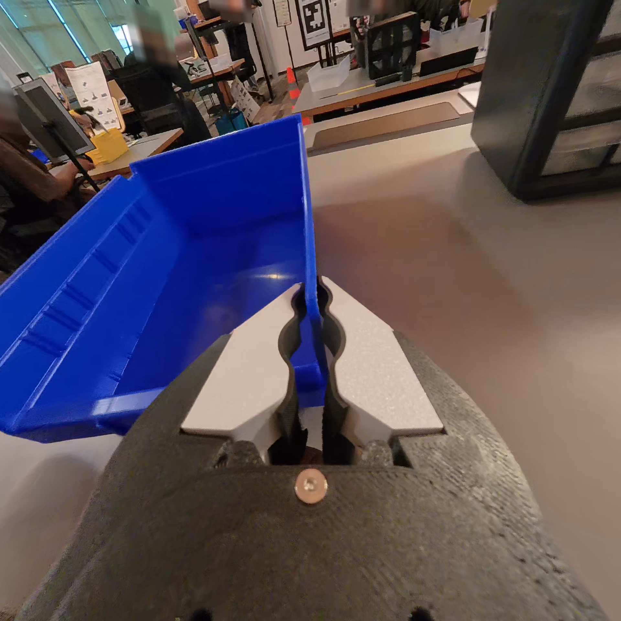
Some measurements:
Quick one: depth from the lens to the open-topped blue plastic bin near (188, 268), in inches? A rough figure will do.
Its depth is about 13 in.
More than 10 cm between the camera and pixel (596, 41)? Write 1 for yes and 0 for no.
1
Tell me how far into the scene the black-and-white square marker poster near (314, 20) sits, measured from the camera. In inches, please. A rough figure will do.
80 in.
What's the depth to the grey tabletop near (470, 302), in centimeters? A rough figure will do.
Roughly 21 cm.
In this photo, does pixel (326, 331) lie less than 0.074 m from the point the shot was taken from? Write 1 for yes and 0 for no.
0
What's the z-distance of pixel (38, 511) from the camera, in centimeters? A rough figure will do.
18 cm, roughly.
